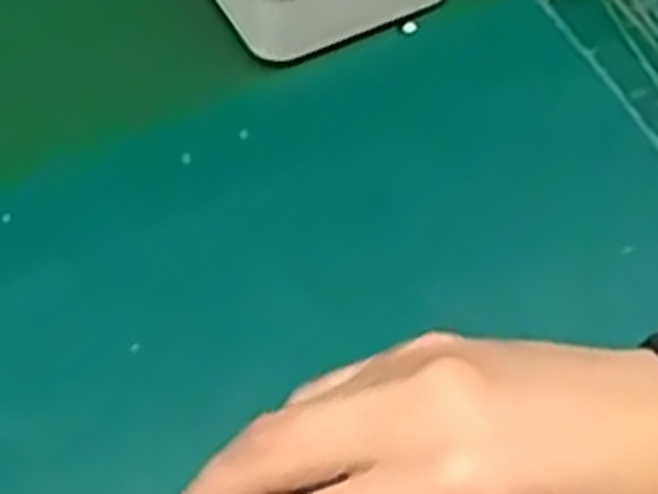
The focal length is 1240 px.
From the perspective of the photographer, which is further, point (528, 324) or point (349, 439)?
point (528, 324)

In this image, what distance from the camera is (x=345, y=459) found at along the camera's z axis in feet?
1.05

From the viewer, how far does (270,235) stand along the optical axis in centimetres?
46.7

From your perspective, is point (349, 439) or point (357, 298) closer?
point (349, 439)

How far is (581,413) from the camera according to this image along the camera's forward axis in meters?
0.33

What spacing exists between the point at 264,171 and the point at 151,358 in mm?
89

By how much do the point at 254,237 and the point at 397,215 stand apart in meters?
0.06

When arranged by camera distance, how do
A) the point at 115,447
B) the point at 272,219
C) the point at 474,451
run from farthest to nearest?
the point at 272,219 → the point at 115,447 → the point at 474,451

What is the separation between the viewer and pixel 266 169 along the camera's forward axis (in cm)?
48.0

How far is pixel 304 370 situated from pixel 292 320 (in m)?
0.02

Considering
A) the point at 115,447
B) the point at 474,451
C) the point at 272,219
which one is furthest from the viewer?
the point at 272,219

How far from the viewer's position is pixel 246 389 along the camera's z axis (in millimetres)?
434

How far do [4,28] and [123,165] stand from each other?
87 mm

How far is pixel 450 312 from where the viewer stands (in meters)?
0.46

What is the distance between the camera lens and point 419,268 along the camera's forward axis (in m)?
0.47

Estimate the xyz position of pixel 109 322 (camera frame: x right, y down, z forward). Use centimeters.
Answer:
(-7.9, 2.7, 44.2)

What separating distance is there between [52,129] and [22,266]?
0.212ft

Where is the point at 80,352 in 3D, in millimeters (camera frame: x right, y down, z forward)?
(-88, 37, 436)

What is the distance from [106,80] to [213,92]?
0.144 ft

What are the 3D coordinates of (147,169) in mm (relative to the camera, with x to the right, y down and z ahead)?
(-70, -30, 476)

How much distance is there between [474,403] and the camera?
1.047 ft

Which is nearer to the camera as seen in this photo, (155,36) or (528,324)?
(528,324)

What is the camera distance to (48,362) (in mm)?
434
